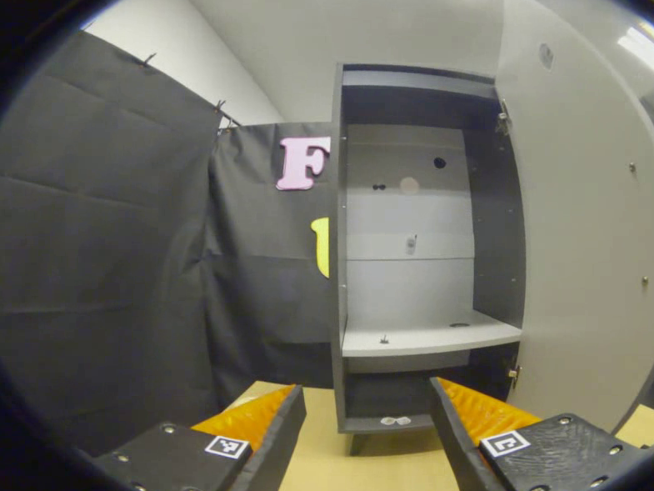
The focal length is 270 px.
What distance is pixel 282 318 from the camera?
1.069 meters

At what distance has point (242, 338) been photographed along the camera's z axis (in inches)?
42.17

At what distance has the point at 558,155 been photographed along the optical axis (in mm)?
295

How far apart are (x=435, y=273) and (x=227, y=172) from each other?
1.106 metres

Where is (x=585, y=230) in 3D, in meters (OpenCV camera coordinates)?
(0.375, -0.026, 0.253)

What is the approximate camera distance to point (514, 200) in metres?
0.468

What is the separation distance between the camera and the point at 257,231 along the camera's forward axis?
1.164 meters

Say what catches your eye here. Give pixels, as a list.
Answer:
- desk (366, 477)

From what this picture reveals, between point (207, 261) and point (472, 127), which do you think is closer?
point (472, 127)

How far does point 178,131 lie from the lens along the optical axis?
1.017 m

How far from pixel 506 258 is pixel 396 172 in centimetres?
42.1

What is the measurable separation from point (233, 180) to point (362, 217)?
0.805 metres

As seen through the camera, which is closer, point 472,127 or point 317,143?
point 472,127

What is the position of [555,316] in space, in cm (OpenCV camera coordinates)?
(37.7, 13.7, 31.0)

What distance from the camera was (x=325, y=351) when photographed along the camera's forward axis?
3.382 feet

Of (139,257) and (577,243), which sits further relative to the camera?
(139,257)

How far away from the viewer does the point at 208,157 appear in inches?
48.89

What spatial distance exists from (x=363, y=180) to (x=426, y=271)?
35.2 cm
